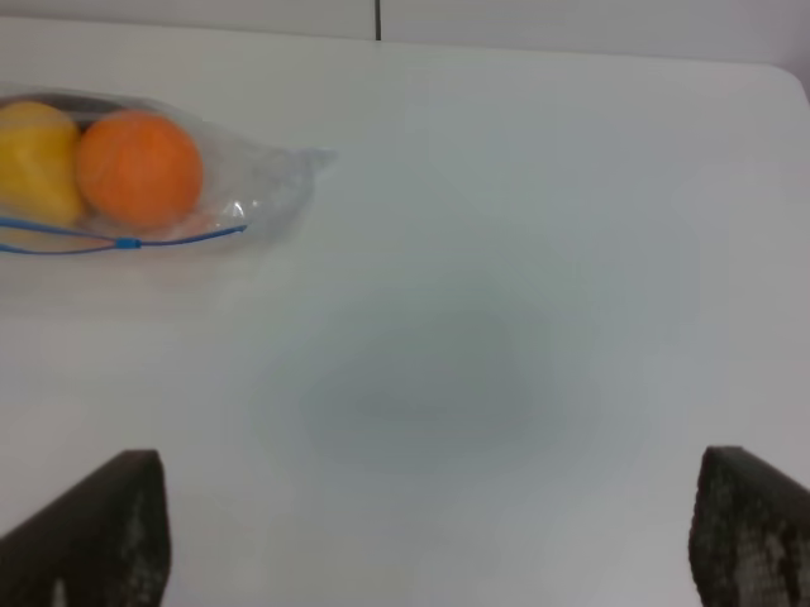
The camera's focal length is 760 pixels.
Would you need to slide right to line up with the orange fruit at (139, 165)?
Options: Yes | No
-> No
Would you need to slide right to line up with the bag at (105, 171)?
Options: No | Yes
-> No
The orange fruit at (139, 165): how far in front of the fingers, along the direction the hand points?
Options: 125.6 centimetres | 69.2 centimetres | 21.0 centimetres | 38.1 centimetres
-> 38.1 centimetres
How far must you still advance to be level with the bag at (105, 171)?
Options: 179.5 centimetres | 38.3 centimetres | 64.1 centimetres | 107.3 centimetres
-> 38.3 centimetres
